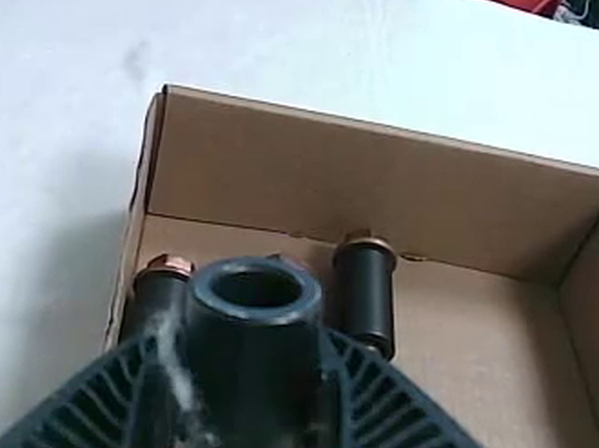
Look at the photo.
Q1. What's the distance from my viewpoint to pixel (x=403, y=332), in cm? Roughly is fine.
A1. The camera is 27 cm from pixel (x=403, y=332).

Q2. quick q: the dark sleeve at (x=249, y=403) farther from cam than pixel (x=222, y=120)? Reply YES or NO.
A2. NO

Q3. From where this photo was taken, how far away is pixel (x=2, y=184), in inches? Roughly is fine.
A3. Somewhere near 11 in.

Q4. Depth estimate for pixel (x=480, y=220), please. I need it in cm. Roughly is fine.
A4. 29 cm from the camera.

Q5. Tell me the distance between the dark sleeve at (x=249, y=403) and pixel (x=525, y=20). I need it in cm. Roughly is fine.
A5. I get 39 cm.

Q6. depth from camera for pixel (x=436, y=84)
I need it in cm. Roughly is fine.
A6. Roughly 39 cm.

